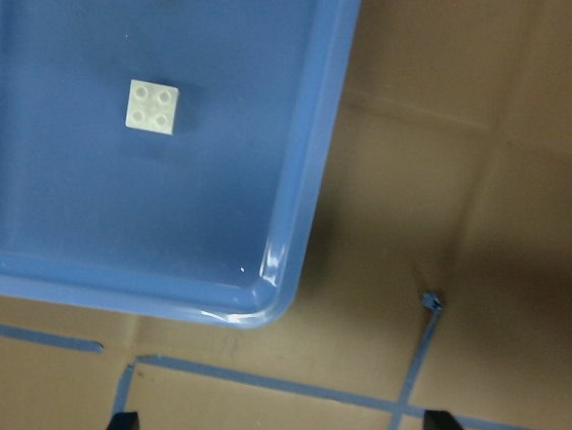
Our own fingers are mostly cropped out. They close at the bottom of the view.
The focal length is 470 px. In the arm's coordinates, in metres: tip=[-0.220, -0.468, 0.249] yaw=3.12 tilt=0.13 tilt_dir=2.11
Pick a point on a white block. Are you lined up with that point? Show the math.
White block: at (152, 102)
Where the gripper would land: (240, 252)
Offset right in the image ≈ -0.066 m
Offset up in the image ≈ 0.123 m
Image right, in the arm's axes = (cos(yaw), sin(yaw)) = (cos(3.12), sin(3.12)) = (-1.000, 0.022)
Image up, in the arm's axes = (-sin(yaw), cos(yaw)) = (-0.022, -1.000)
Move = offset right · image right + offset up · image up = -0.066 · (-1.000, 0.022) + 0.123 · (-0.022, -1.000) = (0.063, -0.124) m
New position = tip + move = (-0.220, -0.468) + (0.063, -0.124) = (-0.157, -0.592) m
Length of the move = √(0.063² + (-0.124)²) = 0.139 m
Lined up (within 0.02 m)? 0.139 ≥ 0.02, so no
